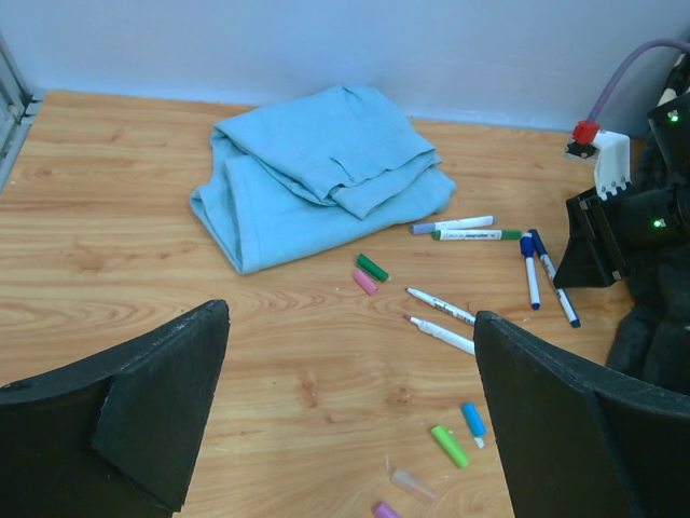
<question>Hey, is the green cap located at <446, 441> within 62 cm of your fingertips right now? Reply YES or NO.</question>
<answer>YES.</answer>
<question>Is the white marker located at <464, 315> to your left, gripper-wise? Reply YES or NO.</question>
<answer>NO.</answer>
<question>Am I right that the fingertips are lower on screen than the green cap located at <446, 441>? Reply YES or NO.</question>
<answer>NO.</answer>
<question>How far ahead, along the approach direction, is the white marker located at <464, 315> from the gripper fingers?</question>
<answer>17.5 cm.</answer>
